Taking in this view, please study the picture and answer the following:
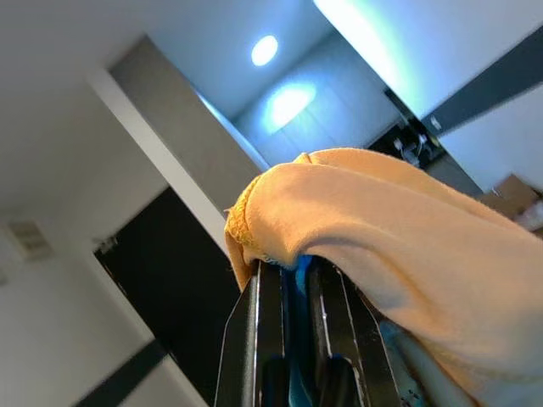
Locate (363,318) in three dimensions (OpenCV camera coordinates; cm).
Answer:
(1.9, 2.4, 7.1)

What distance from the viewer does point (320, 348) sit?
0.07 metres

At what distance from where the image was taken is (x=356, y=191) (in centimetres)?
8.0

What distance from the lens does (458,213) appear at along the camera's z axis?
0.08m

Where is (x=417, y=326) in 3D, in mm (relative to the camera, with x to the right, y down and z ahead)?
(31, 27, 74)

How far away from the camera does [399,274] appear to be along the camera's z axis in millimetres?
75

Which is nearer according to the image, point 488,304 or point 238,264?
point 488,304

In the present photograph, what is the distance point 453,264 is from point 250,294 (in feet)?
0.15

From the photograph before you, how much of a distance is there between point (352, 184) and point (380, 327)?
0.111ft

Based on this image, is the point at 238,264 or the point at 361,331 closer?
the point at 361,331

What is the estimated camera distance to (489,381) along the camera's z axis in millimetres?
70

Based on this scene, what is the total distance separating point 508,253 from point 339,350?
4.2 cm

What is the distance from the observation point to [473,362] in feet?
0.23

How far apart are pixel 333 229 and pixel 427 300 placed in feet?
0.08

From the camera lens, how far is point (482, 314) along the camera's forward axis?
0.07 metres

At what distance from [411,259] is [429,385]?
2.9 cm

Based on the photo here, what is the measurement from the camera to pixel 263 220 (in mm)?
85

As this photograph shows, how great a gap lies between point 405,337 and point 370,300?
13 millimetres

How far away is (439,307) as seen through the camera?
0.238 feet

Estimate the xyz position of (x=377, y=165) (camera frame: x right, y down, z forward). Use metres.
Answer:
(0.029, -0.010, 0.094)

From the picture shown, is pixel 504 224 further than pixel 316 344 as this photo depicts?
Yes
